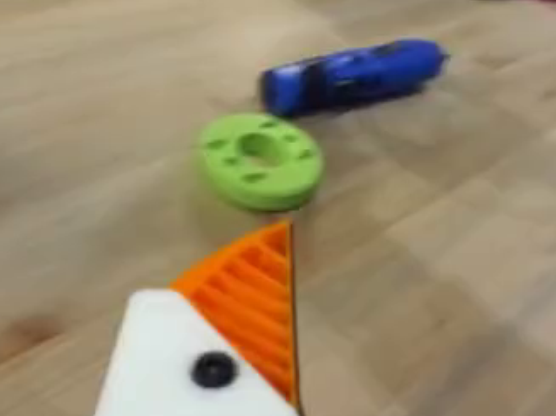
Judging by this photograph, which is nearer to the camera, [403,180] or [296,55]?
[403,180]

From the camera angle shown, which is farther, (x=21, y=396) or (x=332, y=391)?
(x=332, y=391)

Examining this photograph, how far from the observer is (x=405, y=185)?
489 millimetres

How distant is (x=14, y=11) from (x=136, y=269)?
28.9 cm

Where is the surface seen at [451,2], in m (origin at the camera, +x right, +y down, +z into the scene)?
(0.219, -0.259, 0.781)

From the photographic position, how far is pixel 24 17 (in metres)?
0.523

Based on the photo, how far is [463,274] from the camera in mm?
434

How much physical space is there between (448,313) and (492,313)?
0.034 metres

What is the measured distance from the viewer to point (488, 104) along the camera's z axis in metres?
0.615

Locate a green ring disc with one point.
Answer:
[260, 160]

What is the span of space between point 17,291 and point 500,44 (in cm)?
60.7

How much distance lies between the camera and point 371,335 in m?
0.376

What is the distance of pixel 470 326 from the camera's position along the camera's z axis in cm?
40.1

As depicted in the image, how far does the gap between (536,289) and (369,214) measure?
132mm

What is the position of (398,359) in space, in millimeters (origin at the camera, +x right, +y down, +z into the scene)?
(73, 91, 368)

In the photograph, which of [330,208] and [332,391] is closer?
[332,391]

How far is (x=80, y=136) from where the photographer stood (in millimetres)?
437

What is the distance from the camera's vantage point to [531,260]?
1.518 feet
